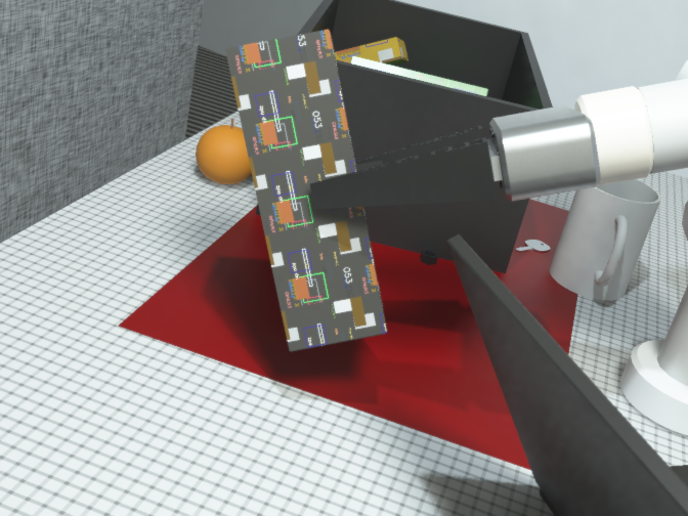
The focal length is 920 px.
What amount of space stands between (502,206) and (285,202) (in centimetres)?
34.5

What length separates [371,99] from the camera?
2.860ft

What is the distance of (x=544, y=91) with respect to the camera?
3.063ft

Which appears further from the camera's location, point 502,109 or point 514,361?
point 502,109

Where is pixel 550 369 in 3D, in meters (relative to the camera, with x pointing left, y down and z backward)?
(-0.094, 0.051, -0.418)

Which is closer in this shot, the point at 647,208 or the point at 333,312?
the point at 333,312

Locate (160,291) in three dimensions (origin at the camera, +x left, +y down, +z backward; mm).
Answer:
(150, 27, -765)

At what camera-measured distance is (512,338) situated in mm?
464

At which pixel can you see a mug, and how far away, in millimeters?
(604, 239), 895 millimeters

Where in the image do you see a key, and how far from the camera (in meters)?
[534, 247], 1.002 meters

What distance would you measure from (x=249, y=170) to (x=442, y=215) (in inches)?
8.28

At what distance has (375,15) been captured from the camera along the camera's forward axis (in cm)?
120.3

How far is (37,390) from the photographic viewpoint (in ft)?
2.039

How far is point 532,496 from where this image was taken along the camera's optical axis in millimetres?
626

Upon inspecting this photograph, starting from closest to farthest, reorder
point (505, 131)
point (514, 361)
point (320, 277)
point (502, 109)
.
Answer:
point (514, 361)
point (505, 131)
point (320, 277)
point (502, 109)

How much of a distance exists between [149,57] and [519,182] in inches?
38.27

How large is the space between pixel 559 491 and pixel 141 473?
255mm

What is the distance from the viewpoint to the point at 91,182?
1.363 m

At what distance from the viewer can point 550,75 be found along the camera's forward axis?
137.5 cm

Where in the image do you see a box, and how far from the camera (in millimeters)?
[284, 171], 614 millimeters
